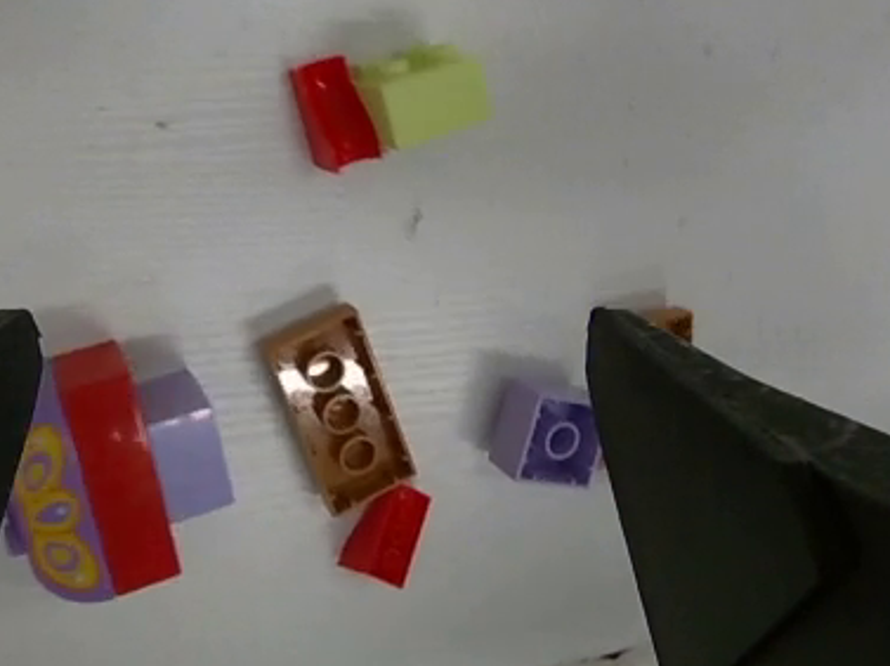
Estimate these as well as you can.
**Question:** Suppose the picture is spun 180°: on which side of the lavender brick at pixel [548, 433] does the small red brick at pixel [385, 534] land, right or left?
**Answer:** right

**Question:** From the camera's view, is the claim 'the small red brick at pixel [385, 534] is not left of the lavender brick at pixel [548, 433]' mistaken?
**Answer:** yes

